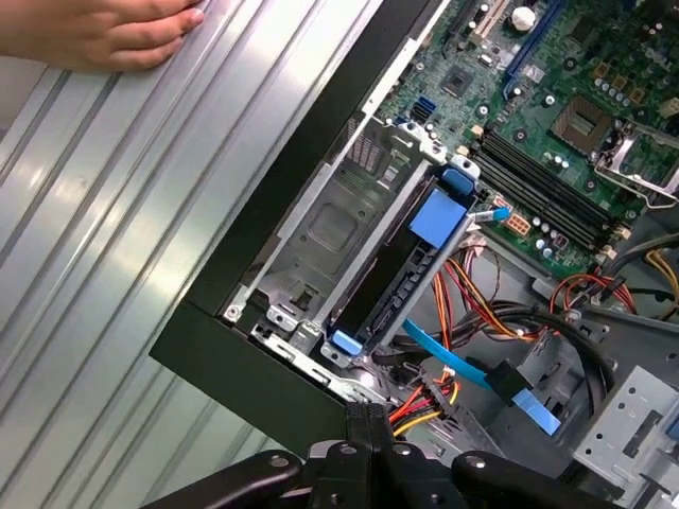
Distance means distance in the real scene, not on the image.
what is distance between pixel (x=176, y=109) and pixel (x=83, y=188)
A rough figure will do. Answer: 113 mm
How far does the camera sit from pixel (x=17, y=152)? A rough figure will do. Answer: 381 mm
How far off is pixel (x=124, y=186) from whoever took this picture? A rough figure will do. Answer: 383 mm
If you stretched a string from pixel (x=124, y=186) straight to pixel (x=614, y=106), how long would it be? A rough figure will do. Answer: 441 mm
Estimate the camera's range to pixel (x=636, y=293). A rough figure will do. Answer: 375 mm
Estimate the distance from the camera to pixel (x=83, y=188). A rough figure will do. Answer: 383 mm
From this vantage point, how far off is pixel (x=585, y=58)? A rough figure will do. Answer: 358 mm
